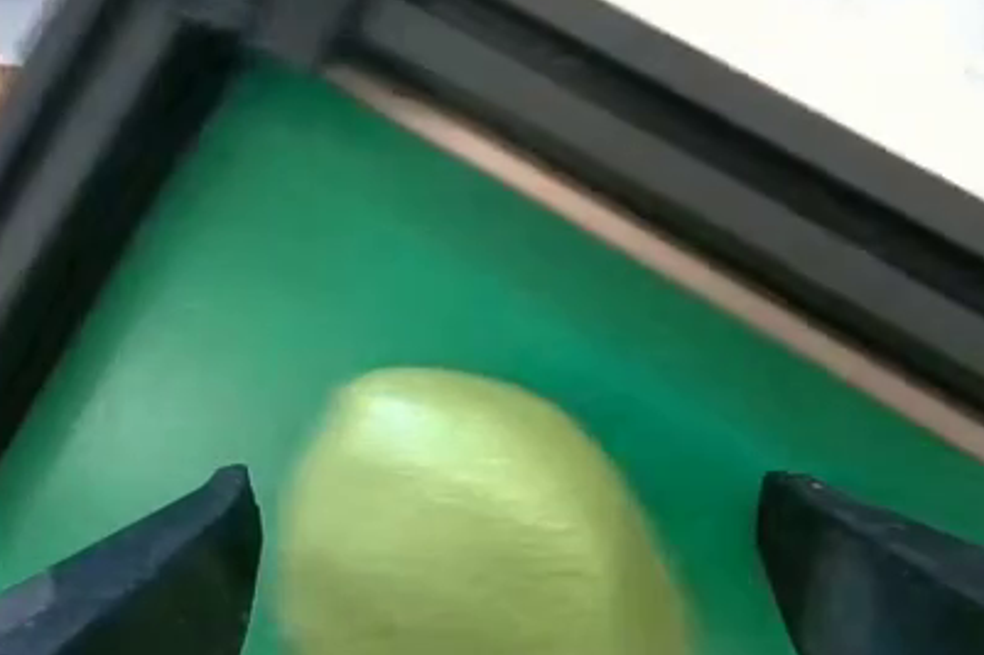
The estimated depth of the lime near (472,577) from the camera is 3.4 inches.
